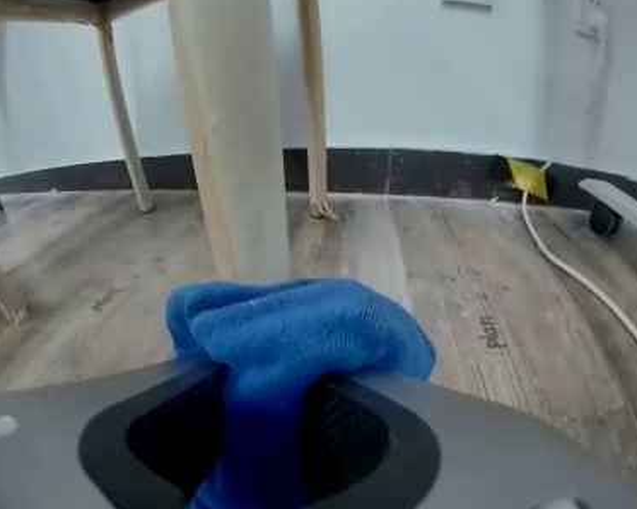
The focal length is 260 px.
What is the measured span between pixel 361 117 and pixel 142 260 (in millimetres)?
415

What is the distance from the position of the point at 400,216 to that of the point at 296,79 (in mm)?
286

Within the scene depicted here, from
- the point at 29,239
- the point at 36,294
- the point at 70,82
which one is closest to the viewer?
the point at 36,294

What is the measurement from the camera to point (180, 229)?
0.38m

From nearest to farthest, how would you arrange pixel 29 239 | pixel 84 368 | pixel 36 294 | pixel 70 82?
pixel 84 368
pixel 36 294
pixel 29 239
pixel 70 82

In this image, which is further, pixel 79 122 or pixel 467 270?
pixel 79 122

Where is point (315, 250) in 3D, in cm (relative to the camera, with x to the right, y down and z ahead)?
(-0.4, -0.5, 33.2)

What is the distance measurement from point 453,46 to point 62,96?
926 mm

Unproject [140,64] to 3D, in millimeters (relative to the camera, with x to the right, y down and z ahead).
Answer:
(-360, -404, 375)

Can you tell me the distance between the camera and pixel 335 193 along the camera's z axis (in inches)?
18.96

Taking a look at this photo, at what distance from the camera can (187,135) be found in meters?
0.45

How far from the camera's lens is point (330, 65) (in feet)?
1.20

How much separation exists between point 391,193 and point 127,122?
504 millimetres

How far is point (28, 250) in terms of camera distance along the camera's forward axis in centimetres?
30.7

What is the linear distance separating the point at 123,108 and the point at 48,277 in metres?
0.32

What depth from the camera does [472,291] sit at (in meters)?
0.27

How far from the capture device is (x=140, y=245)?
1.102 ft

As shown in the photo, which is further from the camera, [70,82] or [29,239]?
[70,82]

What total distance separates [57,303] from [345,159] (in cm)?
49.6

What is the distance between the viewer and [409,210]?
0.42 metres

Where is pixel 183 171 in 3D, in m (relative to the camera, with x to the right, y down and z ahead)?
(-0.293, -0.182, 0.496)

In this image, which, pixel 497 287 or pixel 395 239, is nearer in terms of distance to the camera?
pixel 497 287

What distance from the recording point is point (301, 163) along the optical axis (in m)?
0.46
